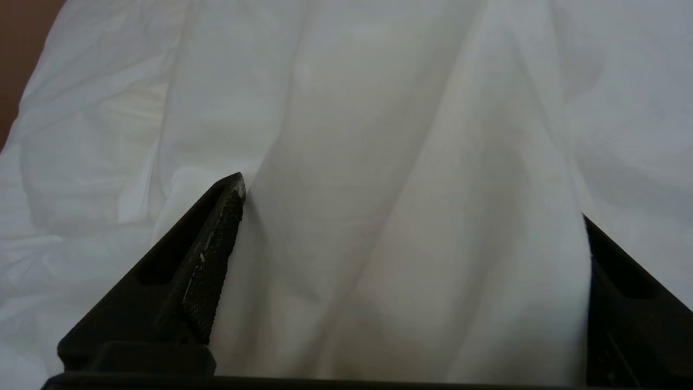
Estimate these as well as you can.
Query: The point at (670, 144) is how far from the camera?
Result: Around 13.9cm.
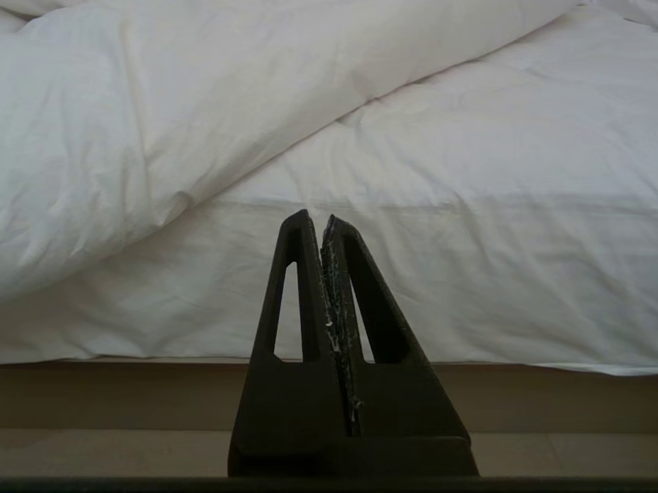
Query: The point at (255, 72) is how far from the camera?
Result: Around 44.3cm.
